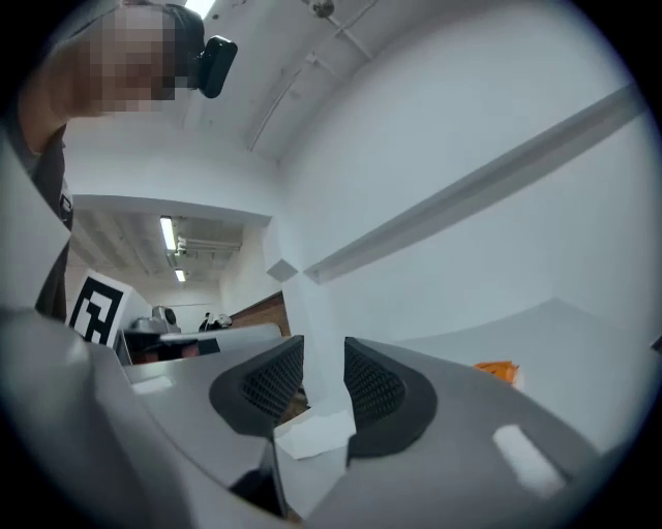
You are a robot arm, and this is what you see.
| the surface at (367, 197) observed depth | 40.2 in. |
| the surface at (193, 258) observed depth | 132.2 in. |
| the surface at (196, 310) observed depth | 190.4 in. |
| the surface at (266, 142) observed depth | 66.2 in. |
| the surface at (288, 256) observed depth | 58.9 in. |
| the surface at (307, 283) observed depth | 60.1 in. |
